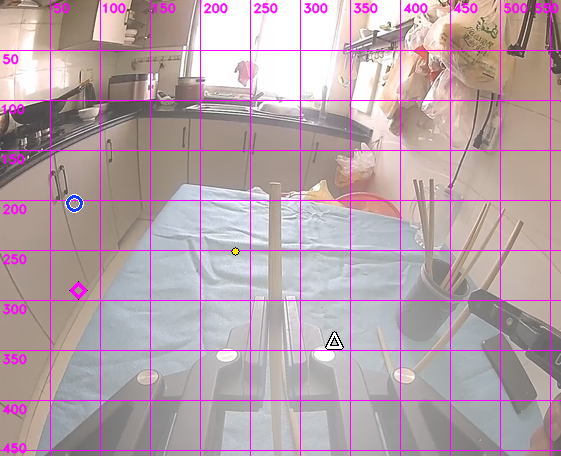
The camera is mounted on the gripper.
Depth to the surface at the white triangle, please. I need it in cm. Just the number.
30.5
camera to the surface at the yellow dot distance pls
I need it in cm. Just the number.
42.2
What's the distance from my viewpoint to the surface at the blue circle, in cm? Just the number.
85.8
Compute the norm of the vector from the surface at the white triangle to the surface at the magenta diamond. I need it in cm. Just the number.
121.1
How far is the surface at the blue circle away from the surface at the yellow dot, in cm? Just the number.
94.2
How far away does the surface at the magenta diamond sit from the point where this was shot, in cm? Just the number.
92.4
